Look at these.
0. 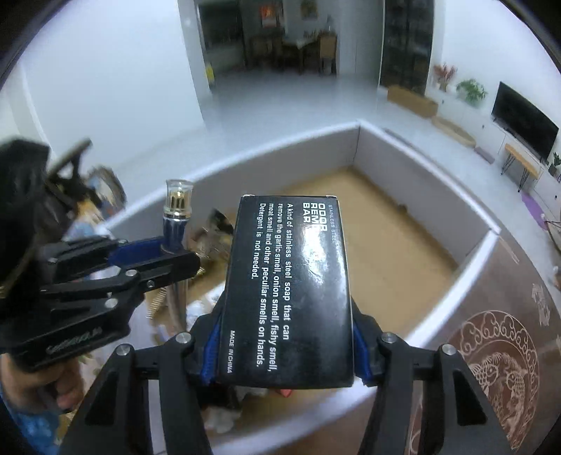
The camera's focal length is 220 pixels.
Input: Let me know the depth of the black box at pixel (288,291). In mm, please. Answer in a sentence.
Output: The z-distance from the camera to the black box at pixel (288,291) is 100 millimetres.
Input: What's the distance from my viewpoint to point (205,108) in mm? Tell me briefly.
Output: The photo places point (205,108) at a depth of 2261 millimetres.
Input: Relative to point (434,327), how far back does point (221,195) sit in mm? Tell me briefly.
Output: Relative to point (434,327), point (221,195) is further back by 189 millimetres.
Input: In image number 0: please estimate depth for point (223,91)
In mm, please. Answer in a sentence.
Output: Relative to the camera, point (223,91) sits at a depth of 2623 millimetres.
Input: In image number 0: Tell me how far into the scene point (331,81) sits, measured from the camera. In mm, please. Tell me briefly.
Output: Point (331,81) lies at roughly 2700 millimetres from the camera.
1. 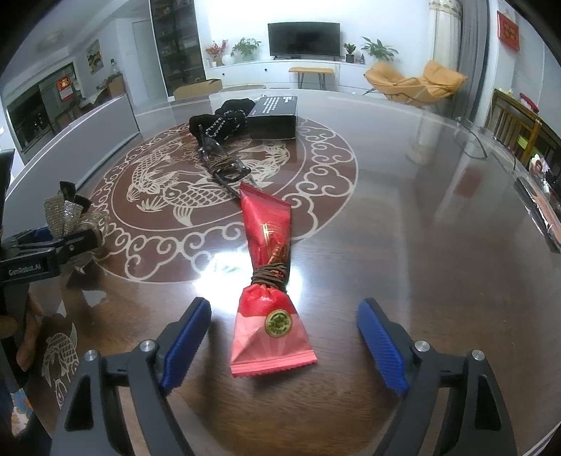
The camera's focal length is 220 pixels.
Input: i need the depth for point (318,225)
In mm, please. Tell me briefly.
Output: Point (318,225) has a depth from the camera of 163 millimetres.
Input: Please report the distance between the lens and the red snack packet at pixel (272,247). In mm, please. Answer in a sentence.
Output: The depth at the red snack packet at pixel (272,247) is 123 millimetres.
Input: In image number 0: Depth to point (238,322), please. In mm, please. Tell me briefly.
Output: Measured from the camera, point (238,322) is 92 millimetres away.
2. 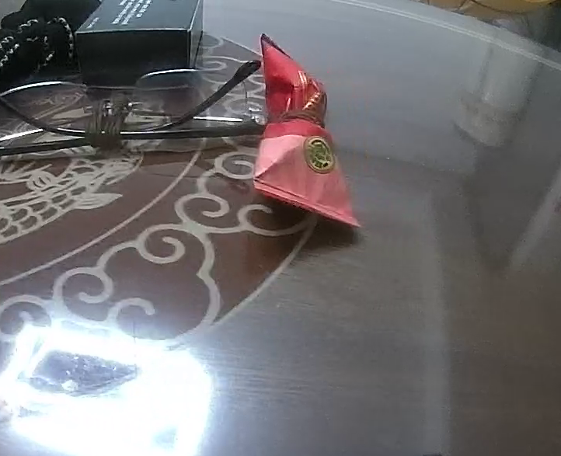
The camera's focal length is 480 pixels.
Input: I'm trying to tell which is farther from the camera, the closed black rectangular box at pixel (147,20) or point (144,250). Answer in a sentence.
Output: Looking at the closed black rectangular box at pixel (147,20) and point (144,250), the one further back is the closed black rectangular box at pixel (147,20).
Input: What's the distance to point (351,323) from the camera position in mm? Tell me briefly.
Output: The distance from the camera to point (351,323) is 146 millimetres.
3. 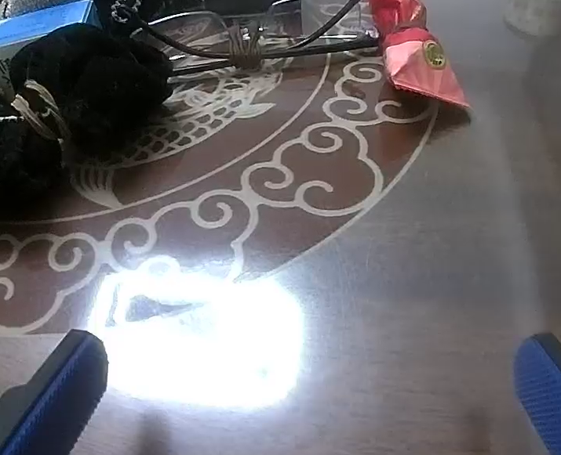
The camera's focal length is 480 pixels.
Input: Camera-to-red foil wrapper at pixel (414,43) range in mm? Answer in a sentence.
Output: The camera is separated from the red foil wrapper at pixel (414,43) by 195 millimetres.
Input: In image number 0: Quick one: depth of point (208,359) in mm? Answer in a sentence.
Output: Seen from the camera, point (208,359) lies at a depth of 73 millimetres.
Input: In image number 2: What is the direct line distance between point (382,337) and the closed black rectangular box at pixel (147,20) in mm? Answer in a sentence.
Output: The closed black rectangular box at pixel (147,20) lies at a distance from point (382,337) of about 193 millimetres.
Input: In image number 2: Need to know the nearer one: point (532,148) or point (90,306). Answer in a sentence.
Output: From the camera's viewpoint, the closer of point (532,148) and point (90,306) is point (90,306).
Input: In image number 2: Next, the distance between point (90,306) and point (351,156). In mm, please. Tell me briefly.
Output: Straight-line distance, point (90,306) to point (351,156): 132 millimetres.
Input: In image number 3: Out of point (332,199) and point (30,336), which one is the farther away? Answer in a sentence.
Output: Out of point (332,199) and point (30,336), the one further from the camera is point (332,199).
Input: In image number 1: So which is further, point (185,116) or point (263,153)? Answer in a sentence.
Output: Depth comparison of point (185,116) and point (263,153): the farther is point (185,116).
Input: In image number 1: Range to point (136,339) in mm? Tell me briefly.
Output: The depth of point (136,339) is 109 millimetres.
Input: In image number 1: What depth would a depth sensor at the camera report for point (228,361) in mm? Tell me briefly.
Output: The depth at point (228,361) is 102 millimetres.
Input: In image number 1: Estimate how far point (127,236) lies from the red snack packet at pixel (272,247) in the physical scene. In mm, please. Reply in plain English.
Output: Straight-line distance, the red snack packet at pixel (272,247) to point (127,236): 148 millimetres.
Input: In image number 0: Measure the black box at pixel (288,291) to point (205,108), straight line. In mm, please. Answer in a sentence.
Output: The estimated distance from point (205,108) to the black box at pixel (288,291) is 2943 millimetres.
